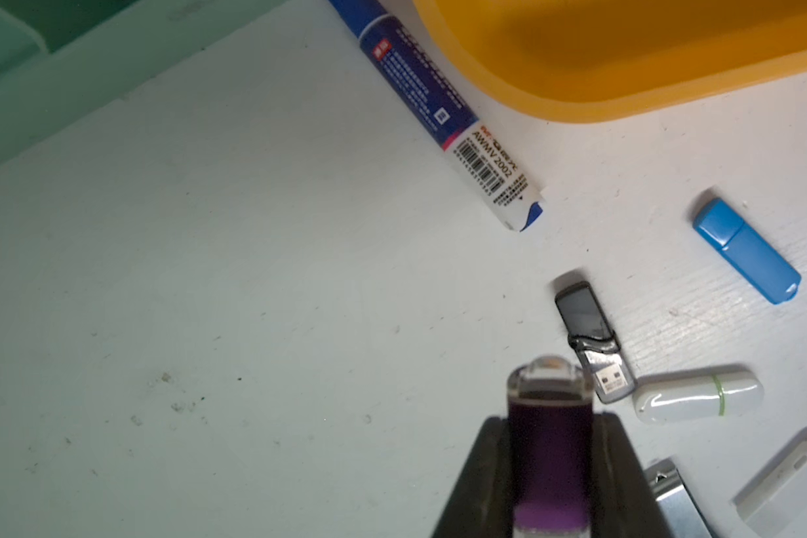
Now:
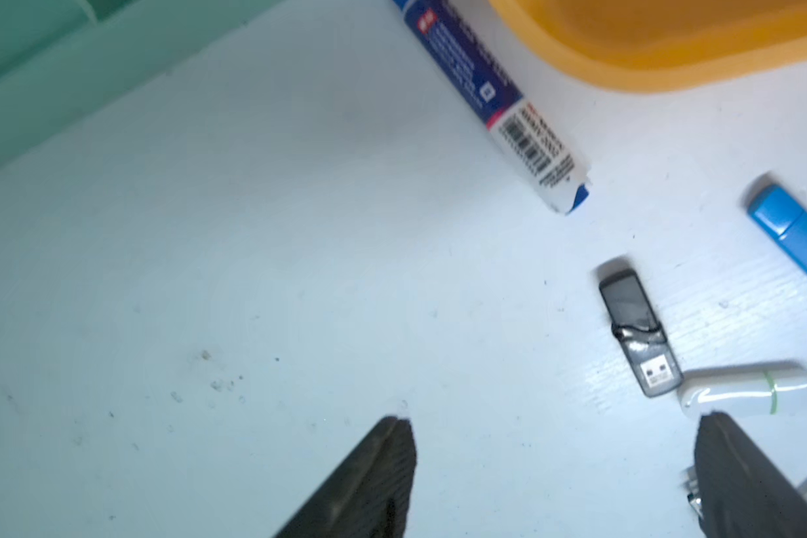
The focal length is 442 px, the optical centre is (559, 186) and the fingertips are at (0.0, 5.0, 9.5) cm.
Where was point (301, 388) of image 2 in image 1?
[264, 407]
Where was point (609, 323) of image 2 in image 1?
[565, 333]
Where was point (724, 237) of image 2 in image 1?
[672, 249]
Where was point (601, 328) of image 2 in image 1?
[558, 339]
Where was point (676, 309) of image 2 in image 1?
[629, 318]
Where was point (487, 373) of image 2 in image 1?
[449, 385]
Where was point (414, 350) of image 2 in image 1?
[376, 365]
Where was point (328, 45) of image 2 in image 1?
[285, 71]
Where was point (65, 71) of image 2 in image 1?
[16, 101]
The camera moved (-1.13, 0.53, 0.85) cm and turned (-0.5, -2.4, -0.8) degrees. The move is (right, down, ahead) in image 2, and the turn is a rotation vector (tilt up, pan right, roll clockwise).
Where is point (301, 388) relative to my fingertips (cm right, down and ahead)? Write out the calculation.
Same point in image 1: (264, 407)
Lens distortion: small
Without the rotation = (264, 407) rotated by (0.5, 2.4, 0.8) degrees = (288, 393)
Parallax in x = 288 − 301 = -13 px
Pixels from centre = 288 − 559 = -271 px
Depth = (focal length × move right − pixels from centre × move ahead) ÷ parallax = (442 × (-1.13) − (-271) × 0.85) ÷ (-13) = (-499.46 − (-230.35)) ÷ (-13) = -269.11 ÷ (-13) = 20.7 cm
Right of the camera ≈ -12.1 cm
Down from the camera ≈ 8.9 cm
From the fingertips = (right, down, depth) − fingertips = (-12.1, 8.9, 20.7) − (0.0, 5.0, 9.5) = (-12.1, 3.9, 11.2) cm
Between the fingers? no
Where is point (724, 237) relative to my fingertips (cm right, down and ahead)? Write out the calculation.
Same point in image 1: (672, 249)
Lens distortion: small
Without the rotation = (672, 249) rotated by (0.5, 2.4, 0.8) degrees = (691, 247)
Parallax in x = 691 − 724 = -33 px
Pixels from centre = 691 − 559 = 132 px
Depth = (focal length × move right − pixels from centre × move ahead) ÷ parallax = (442 × (-1.13) − 132 × 0.85) ÷ (-33) = (-499.46 − 112.2) ÷ (-33) = -611.66 ÷ (-33) = 18.5 cm
Right of the camera = (x − centre x) × depth ÷ focal length = (724 − 559) × 18.5 ÷ 442 = 6.9 cm
Down from the camera = (y − centre y) × depth ÷ focal length = (237 − 186) × 18.5 ÷ 442 = 2.1 cm
From the fingertips = (right, down, depth) − fingertips = (6.9, 2.1, 18.5) − (0.0, 5.0, 9.5) = (6.9, -2.9, 9.0) cm
Between the fingers? no
